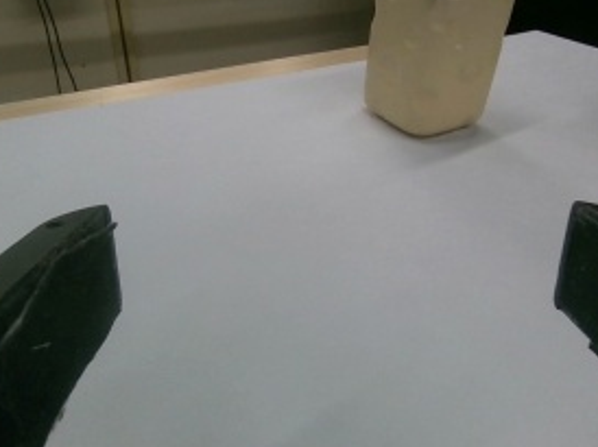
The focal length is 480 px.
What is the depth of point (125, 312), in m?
0.219
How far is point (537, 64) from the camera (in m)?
0.543
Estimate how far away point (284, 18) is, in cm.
170.4
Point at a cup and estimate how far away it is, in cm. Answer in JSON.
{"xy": [435, 33], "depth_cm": 32.4}
